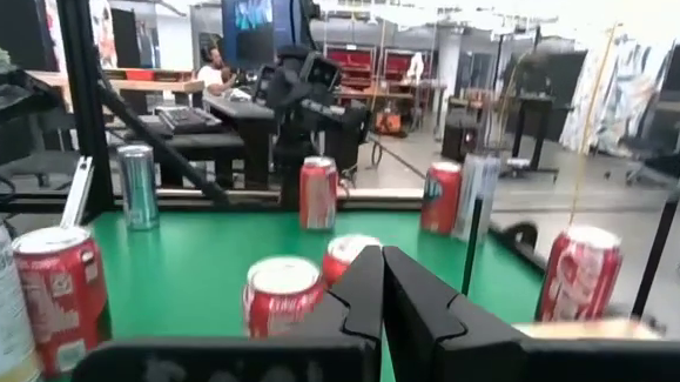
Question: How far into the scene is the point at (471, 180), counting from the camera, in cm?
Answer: about 64.8 centimeters

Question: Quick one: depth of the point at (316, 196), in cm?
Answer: about 66.6 centimeters

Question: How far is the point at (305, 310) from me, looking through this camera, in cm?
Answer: about 27.4 centimeters

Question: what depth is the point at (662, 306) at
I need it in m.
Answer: about 1.996 meters

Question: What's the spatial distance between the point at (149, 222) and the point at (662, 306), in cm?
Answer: about 253.8 centimeters

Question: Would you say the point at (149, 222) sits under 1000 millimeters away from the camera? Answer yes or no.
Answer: yes

